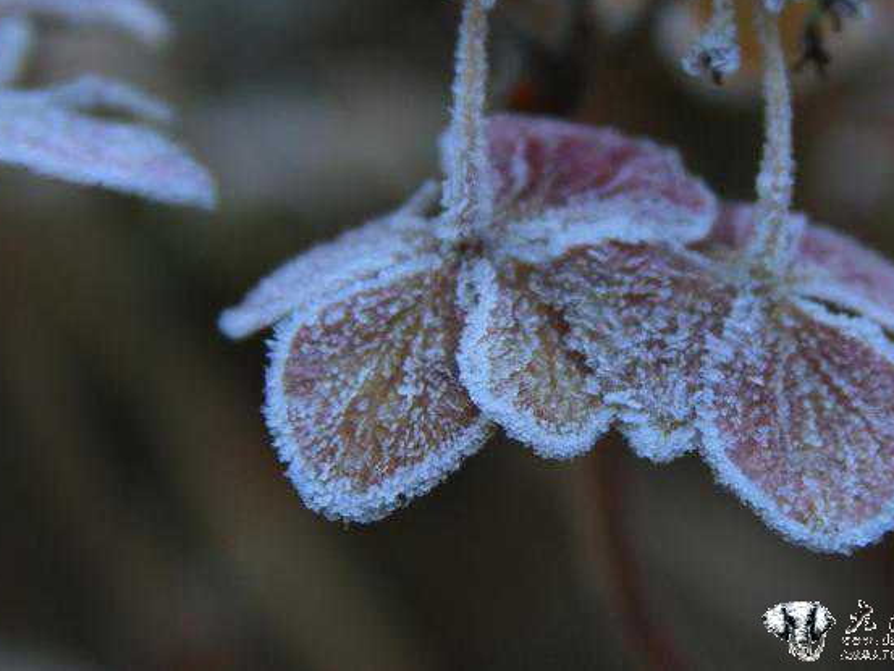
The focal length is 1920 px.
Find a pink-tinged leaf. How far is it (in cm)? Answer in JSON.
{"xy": [372, 393], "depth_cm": 12.3}
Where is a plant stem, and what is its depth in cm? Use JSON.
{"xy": [775, 159], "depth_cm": 12.9}
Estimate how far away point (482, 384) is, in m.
0.120
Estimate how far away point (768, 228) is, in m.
0.130
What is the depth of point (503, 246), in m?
0.129
